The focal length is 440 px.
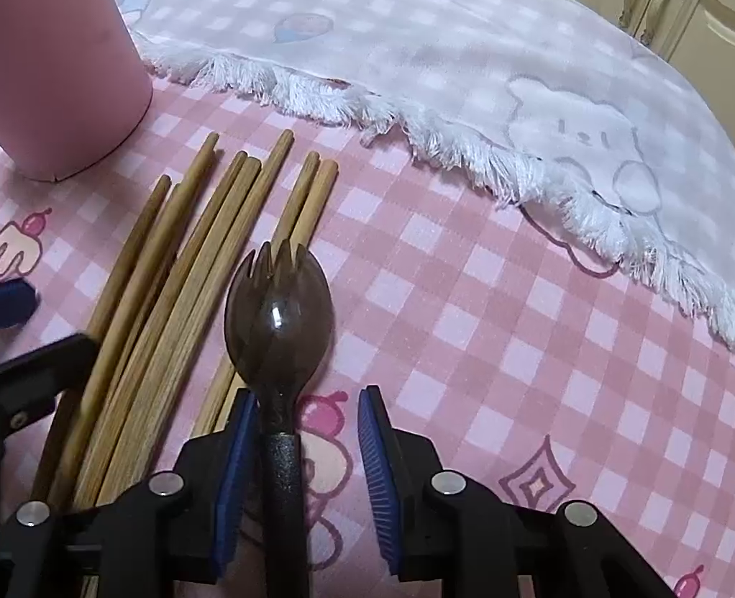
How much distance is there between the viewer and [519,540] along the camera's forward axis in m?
0.069

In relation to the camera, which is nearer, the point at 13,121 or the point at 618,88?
the point at 13,121

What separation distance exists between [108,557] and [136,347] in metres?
0.091

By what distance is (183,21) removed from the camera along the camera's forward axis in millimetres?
197

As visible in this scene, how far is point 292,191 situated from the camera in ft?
0.507

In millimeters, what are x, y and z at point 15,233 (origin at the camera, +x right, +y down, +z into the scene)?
(-152, -28, 148)

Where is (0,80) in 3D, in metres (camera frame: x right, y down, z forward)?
(-0.129, -0.079, 0.104)

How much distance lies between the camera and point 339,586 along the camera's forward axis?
0.109m

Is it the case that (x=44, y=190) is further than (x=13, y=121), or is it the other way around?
(x=44, y=190)

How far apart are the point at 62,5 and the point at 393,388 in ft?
0.568

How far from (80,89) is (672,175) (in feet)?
0.839

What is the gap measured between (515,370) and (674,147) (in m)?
0.147

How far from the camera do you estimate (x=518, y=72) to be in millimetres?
182

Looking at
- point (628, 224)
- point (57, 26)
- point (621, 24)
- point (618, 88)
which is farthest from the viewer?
point (621, 24)

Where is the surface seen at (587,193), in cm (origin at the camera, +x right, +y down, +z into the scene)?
(8.5, -3.9, 15.2)

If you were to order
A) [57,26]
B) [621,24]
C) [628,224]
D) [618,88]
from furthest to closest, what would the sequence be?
1. [621,24]
2. [618,88]
3. [628,224]
4. [57,26]

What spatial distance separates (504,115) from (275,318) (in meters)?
0.128

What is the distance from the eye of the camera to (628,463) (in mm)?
123

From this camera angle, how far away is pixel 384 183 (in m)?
0.158

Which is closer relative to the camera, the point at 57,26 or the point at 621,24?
the point at 57,26

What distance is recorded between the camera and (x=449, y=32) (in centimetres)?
19.2

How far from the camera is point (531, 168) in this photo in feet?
0.503
